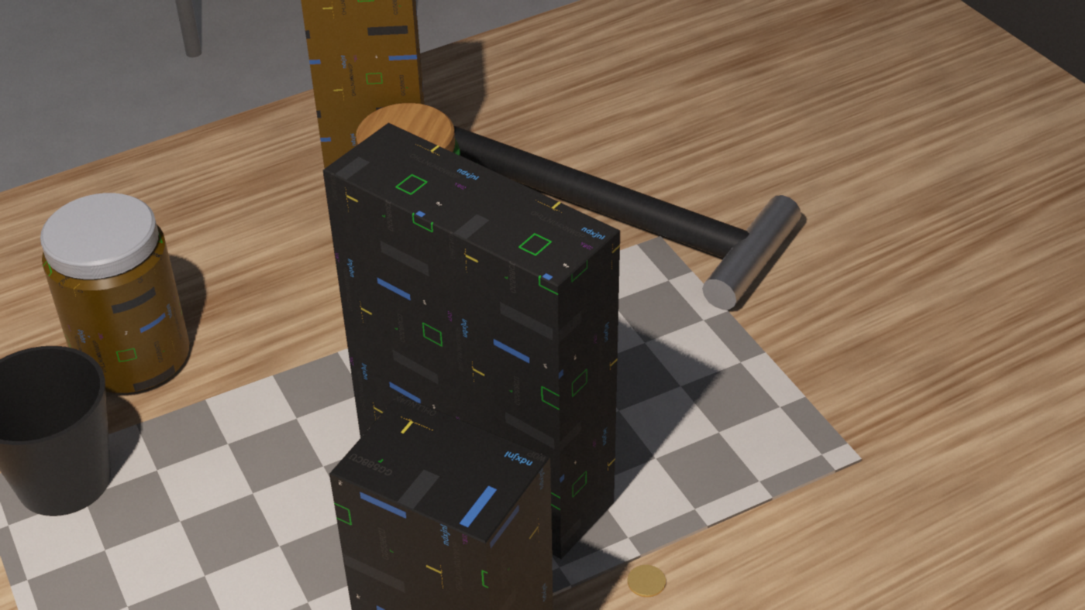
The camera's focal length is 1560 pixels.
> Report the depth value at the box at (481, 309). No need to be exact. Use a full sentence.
In camera coordinates, the box at (481, 309) has a depth of 86 centimeters.
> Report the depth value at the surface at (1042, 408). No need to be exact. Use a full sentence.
In camera coordinates, the surface at (1042, 408) has a depth of 105 centimeters.
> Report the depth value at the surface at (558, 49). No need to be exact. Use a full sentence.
In camera coordinates, the surface at (558, 49) has a depth of 137 centimeters.
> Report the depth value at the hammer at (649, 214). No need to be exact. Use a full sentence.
In camera coordinates, the hammer at (649, 214) has a depth of 117 centimeters.
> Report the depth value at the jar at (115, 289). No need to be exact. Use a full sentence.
In camera coordinates, the jar at (115, 289) has a depth of 100 centimeters.
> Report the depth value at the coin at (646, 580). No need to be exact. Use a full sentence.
In camera coordinates, the coin at (646, 580) has a depth of 95 centimeters.
